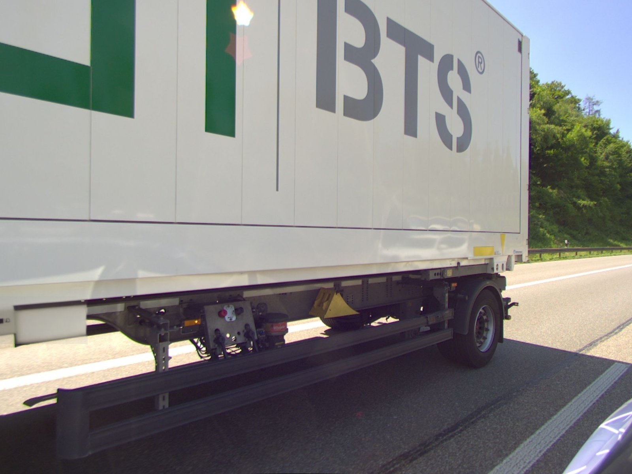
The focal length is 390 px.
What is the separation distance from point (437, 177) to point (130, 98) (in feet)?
9.23

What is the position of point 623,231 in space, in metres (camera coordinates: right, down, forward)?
(50.44, -0.91, 67.01)

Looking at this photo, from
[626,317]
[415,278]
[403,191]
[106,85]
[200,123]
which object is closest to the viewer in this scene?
[106,85]

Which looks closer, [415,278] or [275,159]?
[275,159]

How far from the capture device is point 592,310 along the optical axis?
27.0ft

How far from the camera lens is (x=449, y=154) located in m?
3.90

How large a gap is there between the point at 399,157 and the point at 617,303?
8.54 meters

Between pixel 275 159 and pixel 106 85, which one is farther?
pixel 275 159

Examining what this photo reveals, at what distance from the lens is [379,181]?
3193mm

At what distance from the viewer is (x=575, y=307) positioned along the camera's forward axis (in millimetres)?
8436

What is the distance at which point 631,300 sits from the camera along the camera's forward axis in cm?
961

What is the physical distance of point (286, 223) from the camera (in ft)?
8.26

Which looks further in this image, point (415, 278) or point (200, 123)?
point (415, 278)

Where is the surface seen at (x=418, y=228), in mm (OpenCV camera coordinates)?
(900, -77, 3517)

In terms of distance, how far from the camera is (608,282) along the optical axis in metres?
13.4

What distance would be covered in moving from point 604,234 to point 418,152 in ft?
215

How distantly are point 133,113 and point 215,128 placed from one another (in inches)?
17.7

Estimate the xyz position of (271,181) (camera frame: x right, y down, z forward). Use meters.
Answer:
(-0.28, -0.34, 2.46)

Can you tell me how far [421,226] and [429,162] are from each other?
1.90 feet

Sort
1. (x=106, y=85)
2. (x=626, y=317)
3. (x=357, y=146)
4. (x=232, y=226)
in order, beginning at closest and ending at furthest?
(x=106, y=85)
(x=232, y=226)
(x=357, y=146)
(x=626, y=317)

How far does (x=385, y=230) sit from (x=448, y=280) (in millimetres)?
1985

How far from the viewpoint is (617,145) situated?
77098mm

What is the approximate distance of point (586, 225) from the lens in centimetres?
5880
